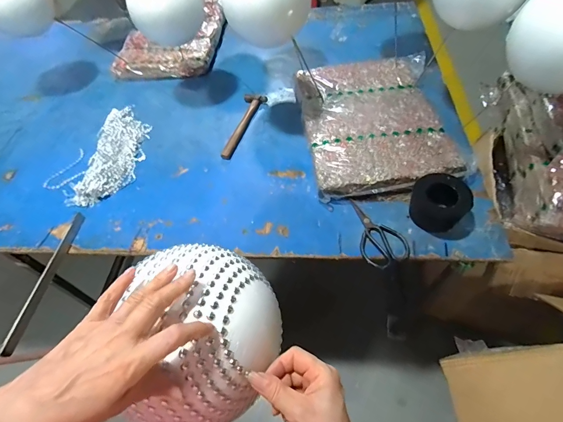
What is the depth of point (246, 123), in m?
0.95
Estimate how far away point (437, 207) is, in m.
0.65
